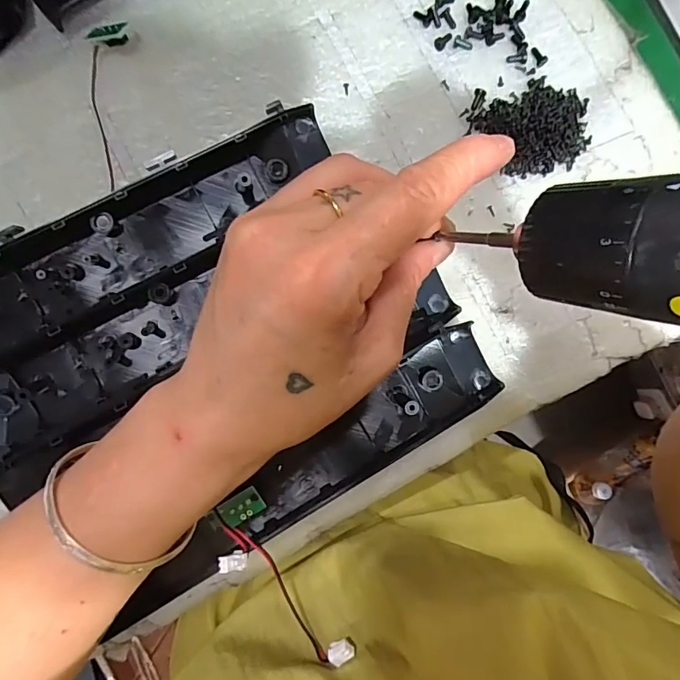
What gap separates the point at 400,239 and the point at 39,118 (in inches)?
10.18

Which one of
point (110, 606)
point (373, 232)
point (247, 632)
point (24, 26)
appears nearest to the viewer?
point (373, 232)

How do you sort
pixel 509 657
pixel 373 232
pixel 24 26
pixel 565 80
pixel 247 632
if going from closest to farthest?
pixel 373 232, pixel 509 657, pixel 247 632, pixel 24 26, pixel 565 80

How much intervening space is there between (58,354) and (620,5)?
43.4 centimetres

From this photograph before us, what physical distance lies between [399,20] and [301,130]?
0.106 m

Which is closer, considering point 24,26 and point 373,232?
point 373,232

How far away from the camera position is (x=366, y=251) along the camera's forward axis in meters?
0.124

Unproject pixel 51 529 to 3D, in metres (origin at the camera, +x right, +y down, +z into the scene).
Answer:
(-0.101, 0.066, 0.161)

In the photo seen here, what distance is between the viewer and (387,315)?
0.529 feet

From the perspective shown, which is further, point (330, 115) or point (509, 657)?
point (330, 115)

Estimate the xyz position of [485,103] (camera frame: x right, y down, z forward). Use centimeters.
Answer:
(9.3, -15.2, 29.5)

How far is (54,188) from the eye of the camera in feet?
0.881

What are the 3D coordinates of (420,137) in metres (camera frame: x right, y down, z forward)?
(0.051, -0.130, 0.294)

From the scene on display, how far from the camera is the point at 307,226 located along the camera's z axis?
132mm

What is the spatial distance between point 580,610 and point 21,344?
29.6 centimetres

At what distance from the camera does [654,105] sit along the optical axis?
0.304m

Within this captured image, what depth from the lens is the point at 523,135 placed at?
0.287 metres

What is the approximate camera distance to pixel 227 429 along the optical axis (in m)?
0.152

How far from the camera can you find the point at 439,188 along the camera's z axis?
13.0 cm

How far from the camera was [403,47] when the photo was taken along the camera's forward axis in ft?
0.971

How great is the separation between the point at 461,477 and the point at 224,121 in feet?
0.963

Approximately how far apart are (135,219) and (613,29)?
0.335 metres

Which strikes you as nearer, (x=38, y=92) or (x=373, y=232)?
(x=373, y=232)
